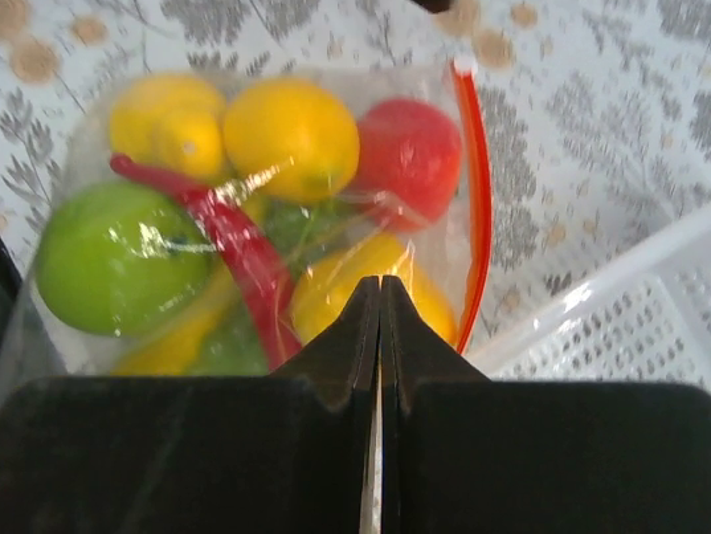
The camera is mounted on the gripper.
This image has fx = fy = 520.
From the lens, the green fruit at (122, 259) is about 23.3 centimetres away.
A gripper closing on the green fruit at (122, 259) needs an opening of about 7.3 centimetres.
